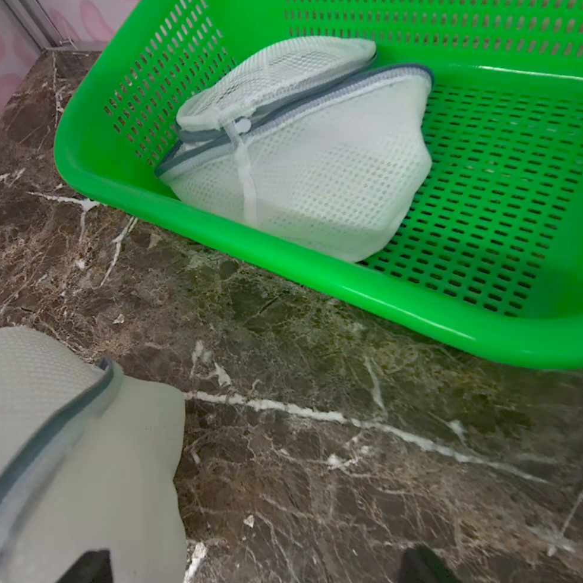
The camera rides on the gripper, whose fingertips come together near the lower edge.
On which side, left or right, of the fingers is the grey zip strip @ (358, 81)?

right

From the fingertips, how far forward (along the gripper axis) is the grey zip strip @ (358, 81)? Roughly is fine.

10 inches

